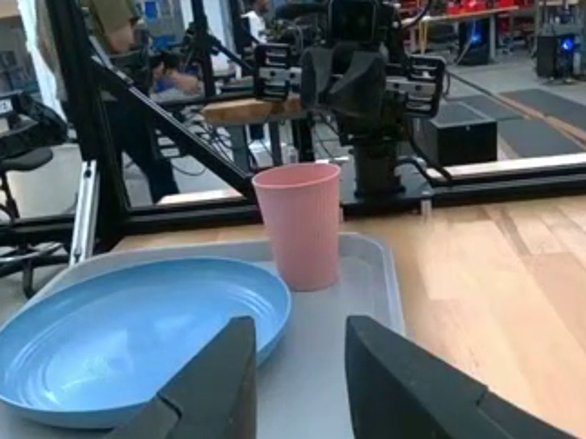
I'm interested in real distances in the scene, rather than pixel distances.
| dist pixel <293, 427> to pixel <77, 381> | 19cm |
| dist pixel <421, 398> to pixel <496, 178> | 73cm |
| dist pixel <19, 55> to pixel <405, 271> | 509cm |
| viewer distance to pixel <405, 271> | 57cm |
